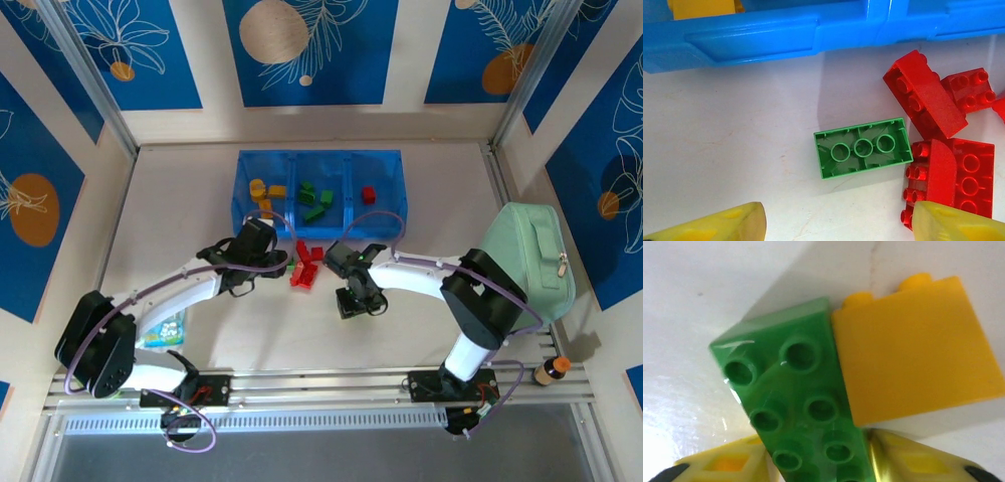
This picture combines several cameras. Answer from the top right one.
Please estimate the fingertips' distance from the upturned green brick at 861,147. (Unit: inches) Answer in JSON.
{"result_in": 3.0}
